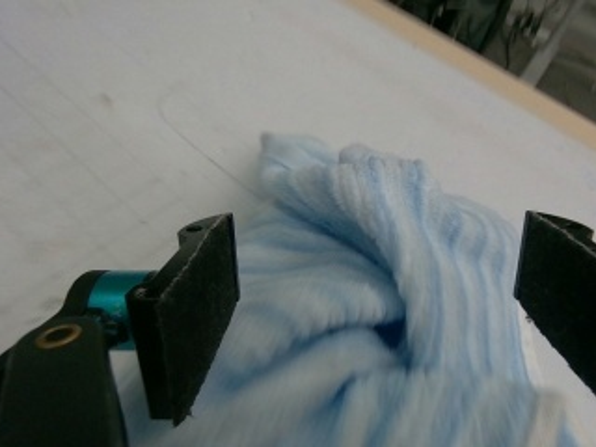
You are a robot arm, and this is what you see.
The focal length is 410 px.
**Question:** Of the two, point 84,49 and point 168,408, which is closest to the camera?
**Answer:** point 168,408

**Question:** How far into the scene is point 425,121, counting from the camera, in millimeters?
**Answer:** 299 millimetres

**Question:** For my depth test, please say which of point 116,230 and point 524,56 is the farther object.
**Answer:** point 524,56

